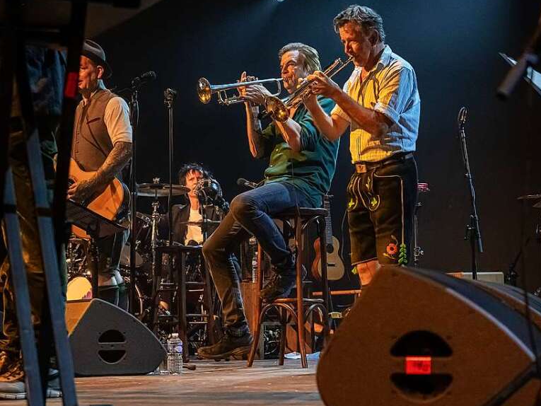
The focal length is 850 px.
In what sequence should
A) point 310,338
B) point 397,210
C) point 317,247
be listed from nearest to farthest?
point 397,210
point 310,338
point 317,247

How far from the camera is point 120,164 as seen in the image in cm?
506

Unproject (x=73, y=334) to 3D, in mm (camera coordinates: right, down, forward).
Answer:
(-948, 636, 4104)

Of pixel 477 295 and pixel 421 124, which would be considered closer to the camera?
pixel 477 295

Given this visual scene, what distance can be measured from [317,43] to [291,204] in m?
5.23

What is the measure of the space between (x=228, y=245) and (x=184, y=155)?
5.10 meters

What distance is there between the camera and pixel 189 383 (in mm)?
3697

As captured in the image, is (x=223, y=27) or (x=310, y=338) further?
(x=223, y=27)

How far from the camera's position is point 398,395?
2113 mm

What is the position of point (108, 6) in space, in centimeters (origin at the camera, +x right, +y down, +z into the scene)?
(-39, -47, 205)

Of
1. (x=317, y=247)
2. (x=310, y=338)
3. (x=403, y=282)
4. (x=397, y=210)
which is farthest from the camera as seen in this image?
(x=317, y=247)

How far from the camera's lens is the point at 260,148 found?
5.52 metres

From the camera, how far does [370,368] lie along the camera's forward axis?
213cm

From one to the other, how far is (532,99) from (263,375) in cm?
268

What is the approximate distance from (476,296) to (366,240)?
1.95 meters

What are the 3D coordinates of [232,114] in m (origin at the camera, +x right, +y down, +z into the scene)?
(-0.47, -1.07, 10.38)

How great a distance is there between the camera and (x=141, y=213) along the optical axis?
9227 mm

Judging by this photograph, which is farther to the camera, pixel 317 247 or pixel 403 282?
pixel 317 247

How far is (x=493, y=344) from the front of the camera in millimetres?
2016

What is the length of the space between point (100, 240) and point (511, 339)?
12.6ft

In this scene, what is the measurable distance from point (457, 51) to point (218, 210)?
313 cm

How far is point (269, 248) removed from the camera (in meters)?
5.14

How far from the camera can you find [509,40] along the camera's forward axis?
9020mm
